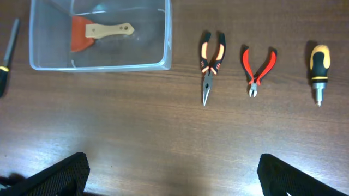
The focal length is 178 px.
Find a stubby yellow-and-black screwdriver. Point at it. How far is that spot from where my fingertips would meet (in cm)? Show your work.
Where the fingertips would meet: pixel (172, 162), depth ≈ 9.5 cm
Stubby yellow-and-black screwdriver: pixel (319, 65), depth ≈ 34.4 cm
Forward = object depth - fingertip depth = 34.4 - 9.5 = 24.9 cm
Right of the fingertips ≈ 28.7 cm
Down from the fingertips ≈ -9.8 cm
Distance = √(forward² + right² + down²) = √(24.9² + 28.7² + (-9.8)²) = 39.2 cm
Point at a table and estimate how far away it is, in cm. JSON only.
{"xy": [174, 171], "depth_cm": 41.7}
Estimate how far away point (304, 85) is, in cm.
37.0
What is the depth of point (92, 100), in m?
0.470
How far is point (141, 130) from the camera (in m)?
0.439
